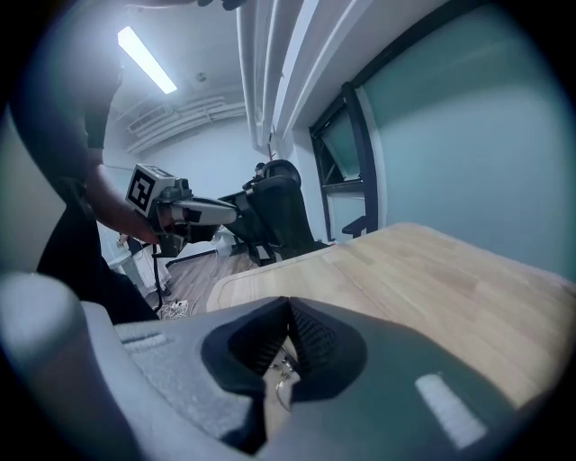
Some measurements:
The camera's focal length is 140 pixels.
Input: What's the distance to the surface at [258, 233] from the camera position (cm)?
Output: 116.8cm
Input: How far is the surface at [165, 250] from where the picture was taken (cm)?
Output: 19.0cm
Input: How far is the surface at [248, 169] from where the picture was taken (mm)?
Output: 2661mm
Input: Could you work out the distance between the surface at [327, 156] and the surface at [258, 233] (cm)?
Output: 152.0cm
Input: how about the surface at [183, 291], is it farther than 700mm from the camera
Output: yes
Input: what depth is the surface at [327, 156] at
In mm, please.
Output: 1809mm
